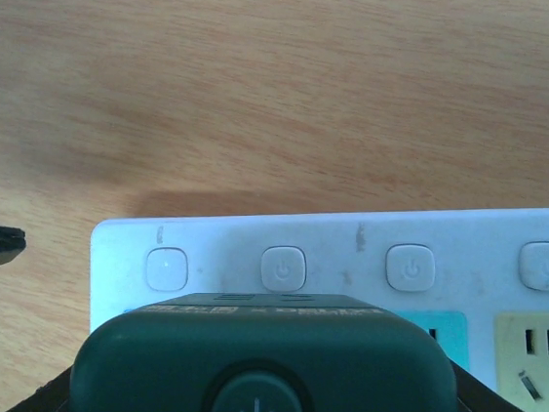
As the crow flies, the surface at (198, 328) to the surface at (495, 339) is 10.5 cm.
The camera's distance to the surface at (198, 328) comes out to 6.2 cm.
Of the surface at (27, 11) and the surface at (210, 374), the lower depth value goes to the surface at (210, 374).
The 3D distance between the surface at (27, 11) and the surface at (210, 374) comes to 20.6 cm.
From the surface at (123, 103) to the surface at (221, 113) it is 4.7 cm.
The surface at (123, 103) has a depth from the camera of 17.4 cm.
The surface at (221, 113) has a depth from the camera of 16.9 cm.
